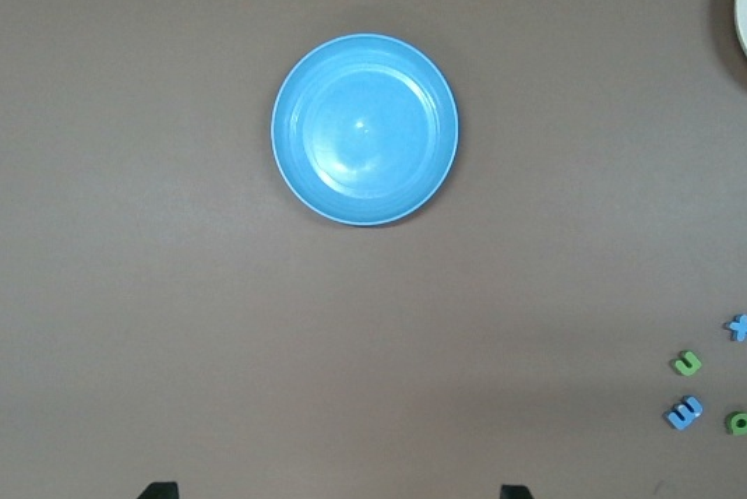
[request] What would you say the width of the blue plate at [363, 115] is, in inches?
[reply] About 7.8 inches across.
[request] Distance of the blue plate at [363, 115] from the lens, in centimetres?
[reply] The camera is 58.8 centimetres from the blue plate at [363, 115].
